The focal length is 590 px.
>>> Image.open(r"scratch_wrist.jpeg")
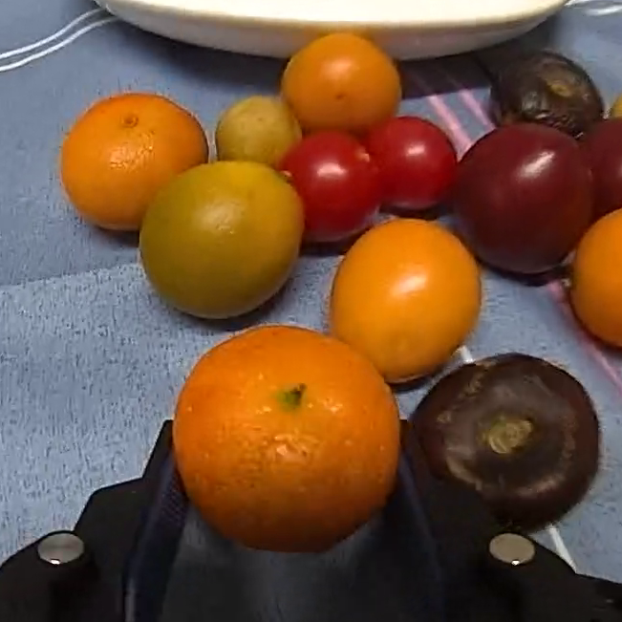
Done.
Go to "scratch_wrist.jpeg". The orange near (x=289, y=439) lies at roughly 9.4 centimetres from the camera.
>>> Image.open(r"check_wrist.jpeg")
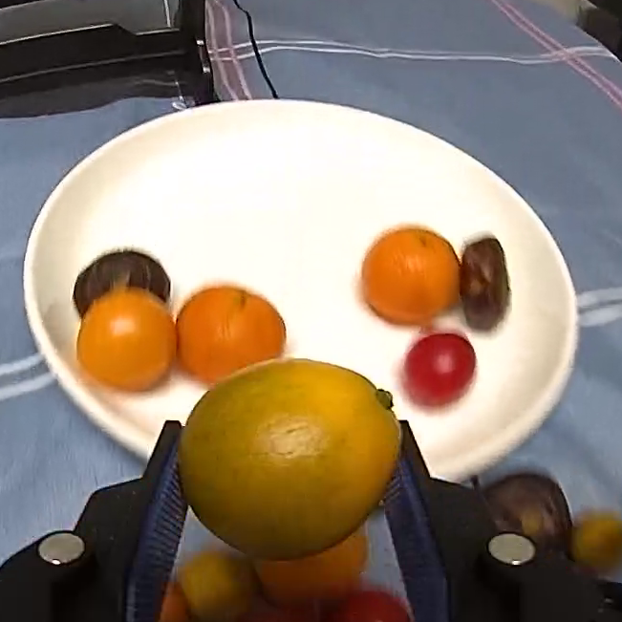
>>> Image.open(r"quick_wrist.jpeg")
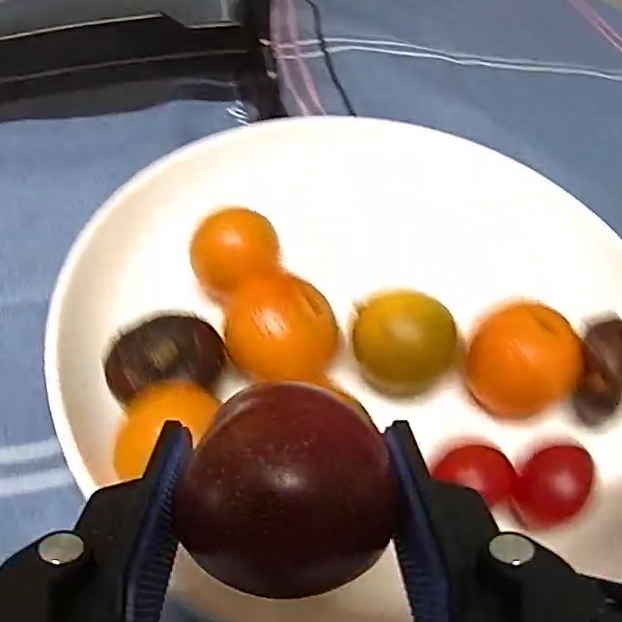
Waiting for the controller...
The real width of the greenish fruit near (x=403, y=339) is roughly 3.8 centimetres.
